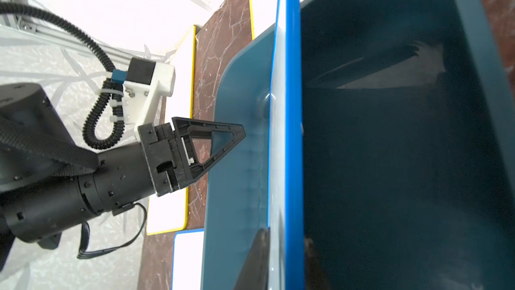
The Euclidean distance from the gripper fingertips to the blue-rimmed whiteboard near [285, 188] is 4 centimetres.
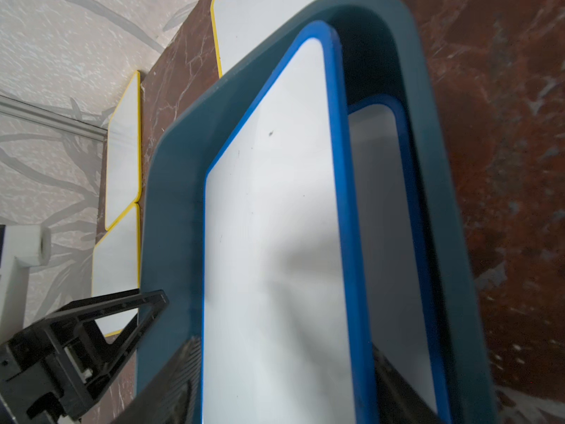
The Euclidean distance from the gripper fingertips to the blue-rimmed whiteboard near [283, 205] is 6 centimetres.
